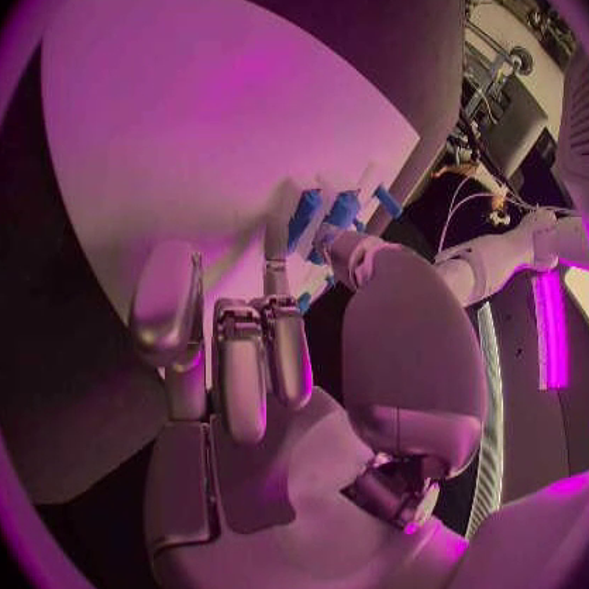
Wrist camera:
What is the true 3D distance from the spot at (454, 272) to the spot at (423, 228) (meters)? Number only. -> 2.548
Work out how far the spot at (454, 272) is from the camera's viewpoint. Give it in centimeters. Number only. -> 30.5
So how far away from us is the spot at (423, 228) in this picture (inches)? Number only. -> 88.2
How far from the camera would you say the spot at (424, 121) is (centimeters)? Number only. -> 20.0
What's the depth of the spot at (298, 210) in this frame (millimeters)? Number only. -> 135
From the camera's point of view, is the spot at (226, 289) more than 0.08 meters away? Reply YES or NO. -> YES.
